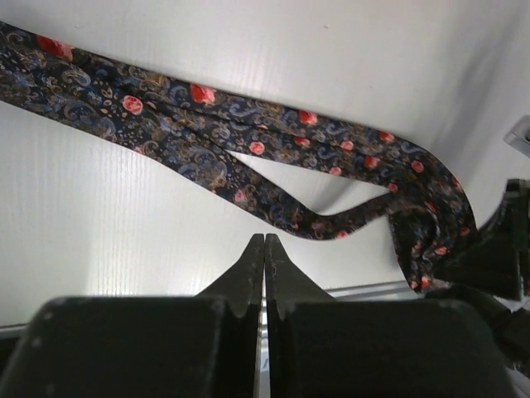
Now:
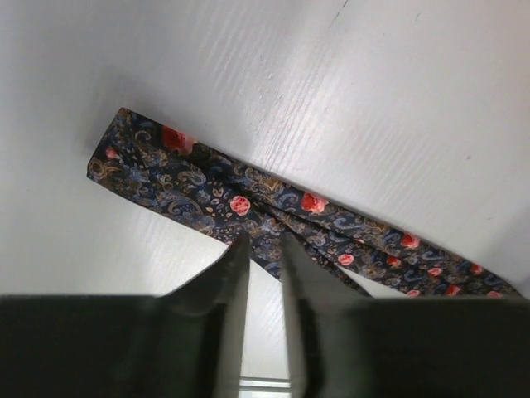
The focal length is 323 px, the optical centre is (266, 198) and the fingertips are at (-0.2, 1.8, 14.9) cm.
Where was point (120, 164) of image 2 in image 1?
[3, 70]
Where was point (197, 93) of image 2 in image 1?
out of view
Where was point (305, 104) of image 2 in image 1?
out of view
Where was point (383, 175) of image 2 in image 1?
[259, 55]
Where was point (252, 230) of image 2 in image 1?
[154, 131]
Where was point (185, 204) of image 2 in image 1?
[79, 107]
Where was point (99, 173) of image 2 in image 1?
out of view
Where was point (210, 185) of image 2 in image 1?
[97, 85]
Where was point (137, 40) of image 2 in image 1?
out of view
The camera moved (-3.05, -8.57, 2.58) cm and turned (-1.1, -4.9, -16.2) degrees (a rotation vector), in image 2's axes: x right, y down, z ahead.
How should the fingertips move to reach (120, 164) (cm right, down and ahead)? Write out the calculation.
Same point in image 1: (3, 70)
Lens distortion: small
Without the rotation = (3, 70) rotated by (1.1, 4.9, 16.2) degrees = (87, 9)
Parallax in y = 9 − 164 = -155 px
Pixels from centre = 9 − 198 = -189 px
Depth = (focal length × move down − pixels from centre × move ahead) / parallax = (323 × (-8.57) − (-189) × 2.58) / (-155) = (-2768.11 − (-487.62)) / (-155) = -2280.49 / (-155) = 14.7 cm
Right of the camera = (x − centre x) × depth / focal length = (120 − 266) × 14.7 / 323 = -6.6 cm
Down from the camera = (y − centre y) × depth / focal length = (164 − 198) × 14.7 / 323 = -1.5 cm
From the fingertips = (right, down, depth) − fingertips = (-6.6, -1.5, 14.7) − (-0.2, 1.8, 14.9) = (-6.4, -3.3, -0.2) cm
Between the fingers? no
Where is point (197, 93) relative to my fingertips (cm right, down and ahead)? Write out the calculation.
Same point in image 1: out of view, so can't triangulate
Depth ≈ 14.9 cm
Right of the camera = (x − centre x) × depth / focal length = (197 − 266) × 14.9 / 323 = -3.2 cm
Down from the camera = (y − centre y) × depth / focal length = (93 − 198) × 14.9 / 323 = -4.8 cm
From the fingertips = (right, down, depth) − fingertips = (-3.2, -4.8, 14.9) − (-0.2, 1.8, 14.9) = (-3.0, -6.6, 0.0) cm
Between the fingers? no
